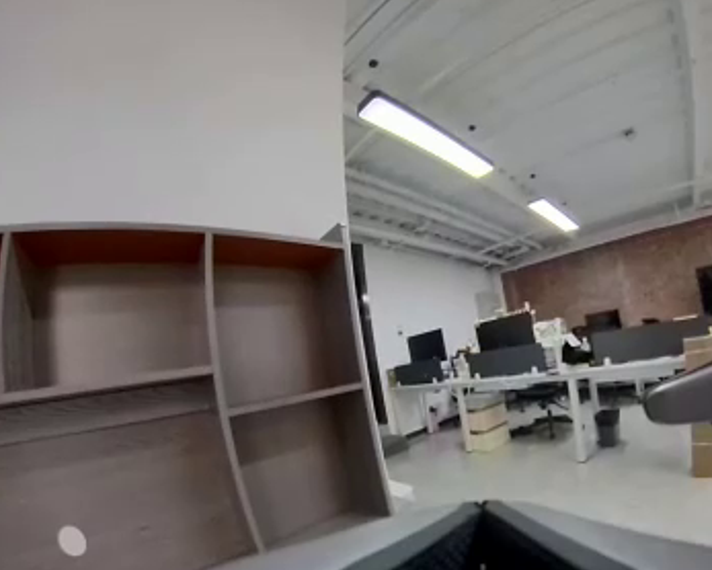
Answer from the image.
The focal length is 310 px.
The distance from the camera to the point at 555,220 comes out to 3.38 meters.
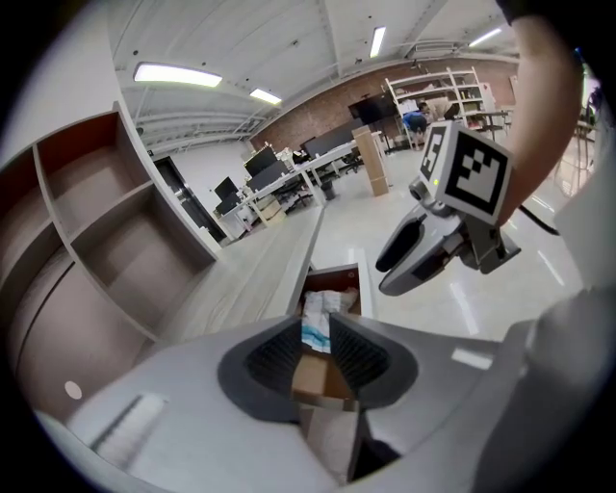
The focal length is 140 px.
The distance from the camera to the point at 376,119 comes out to 3.02 meters.
